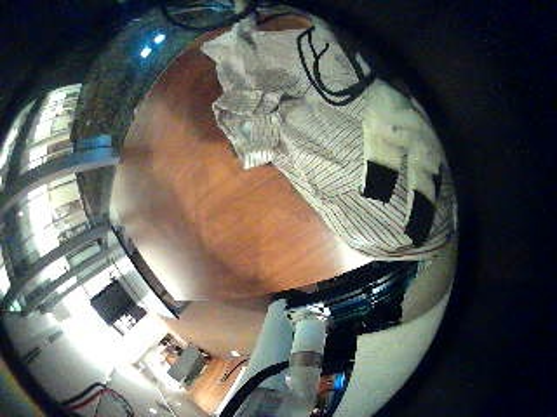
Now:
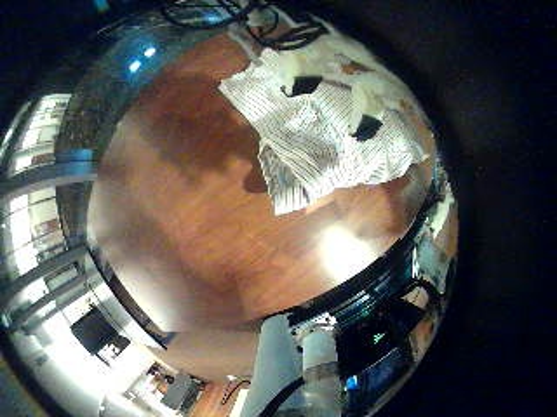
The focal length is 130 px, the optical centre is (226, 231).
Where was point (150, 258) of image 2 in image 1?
[170, 233]
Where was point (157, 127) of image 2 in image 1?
[175, 115]
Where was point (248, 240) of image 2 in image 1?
[256, 223]
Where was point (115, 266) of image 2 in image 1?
[137, 241]
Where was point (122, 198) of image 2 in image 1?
[145, 180]
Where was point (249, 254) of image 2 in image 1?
[257, 235]
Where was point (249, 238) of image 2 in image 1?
[257, 221]
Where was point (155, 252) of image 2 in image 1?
[175, 229]
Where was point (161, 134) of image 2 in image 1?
[179, 122]
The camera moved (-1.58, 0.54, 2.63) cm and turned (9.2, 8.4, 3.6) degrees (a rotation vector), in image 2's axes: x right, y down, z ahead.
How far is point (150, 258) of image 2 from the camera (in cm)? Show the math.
Same point in image 1: (170, 233)
Lens distortion: too large to triangulate
Estimated depth ≈ 29.8 cm
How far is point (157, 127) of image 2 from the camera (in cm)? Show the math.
Same point in image 1: (175, 115)
Lens distortion: too large to triangulate
Estimated depth ≈ 19.5 cm
